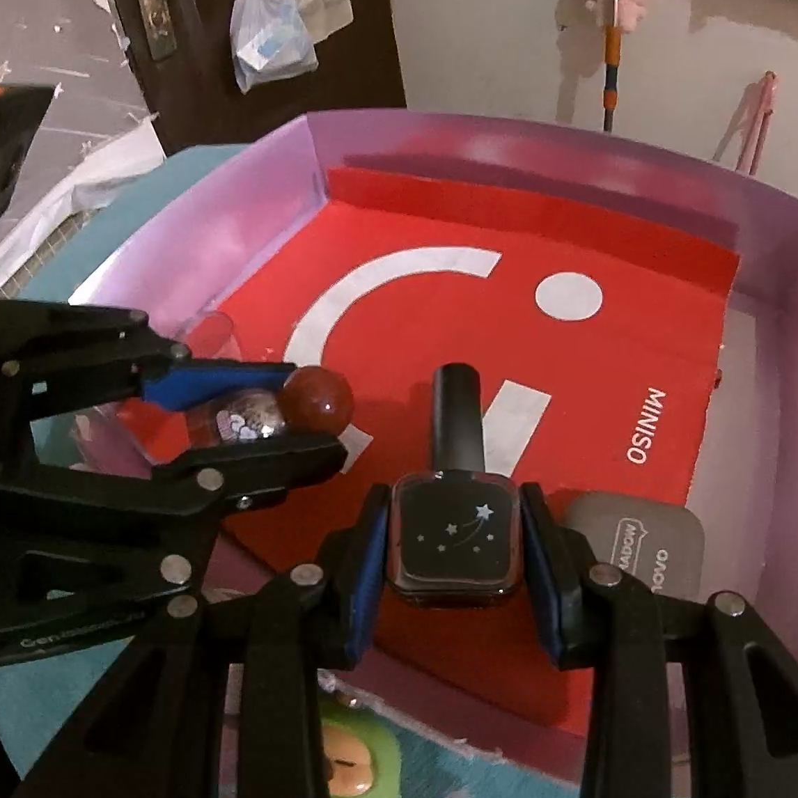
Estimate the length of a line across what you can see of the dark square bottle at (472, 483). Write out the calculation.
Physical size ≈ 3.1 cm
Endpoints: (397, 482), (514, 484)
Apparent size = √((514 - 397)² + (484 - 482)²) = 117 px
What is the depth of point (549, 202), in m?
0.20
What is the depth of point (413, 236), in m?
0.23
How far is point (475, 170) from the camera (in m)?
0.21
